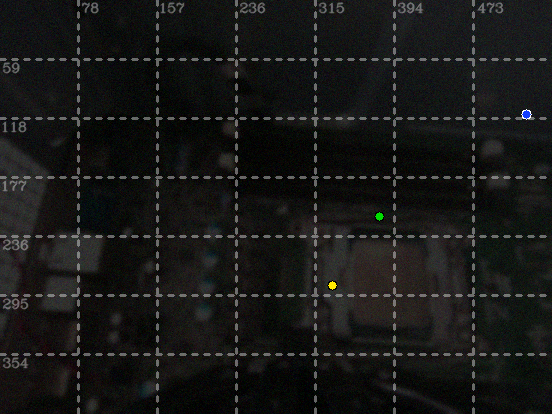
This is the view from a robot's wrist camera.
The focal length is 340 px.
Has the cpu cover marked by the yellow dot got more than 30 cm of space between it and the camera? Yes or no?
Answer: no
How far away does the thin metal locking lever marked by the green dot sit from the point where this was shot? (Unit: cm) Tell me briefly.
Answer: 18.7 cm from the camera.
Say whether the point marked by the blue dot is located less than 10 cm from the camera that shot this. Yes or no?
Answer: no
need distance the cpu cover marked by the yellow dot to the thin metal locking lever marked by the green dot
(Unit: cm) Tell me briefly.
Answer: Estimated: 4.7 cm.
